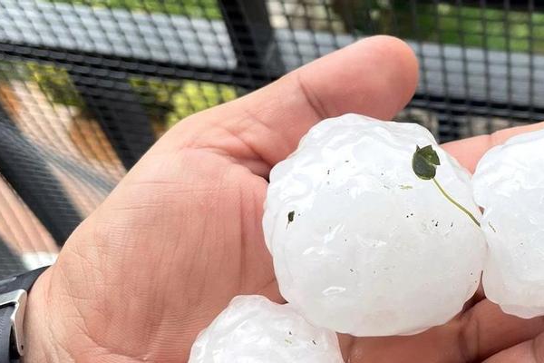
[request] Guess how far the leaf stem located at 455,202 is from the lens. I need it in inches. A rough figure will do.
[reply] 11 inches
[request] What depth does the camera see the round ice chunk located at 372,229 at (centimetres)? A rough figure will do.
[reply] 28 centimetres
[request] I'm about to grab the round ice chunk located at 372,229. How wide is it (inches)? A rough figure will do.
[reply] 2 inches
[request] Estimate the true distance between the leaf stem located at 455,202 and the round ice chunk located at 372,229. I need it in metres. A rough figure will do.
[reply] 0.02 metres
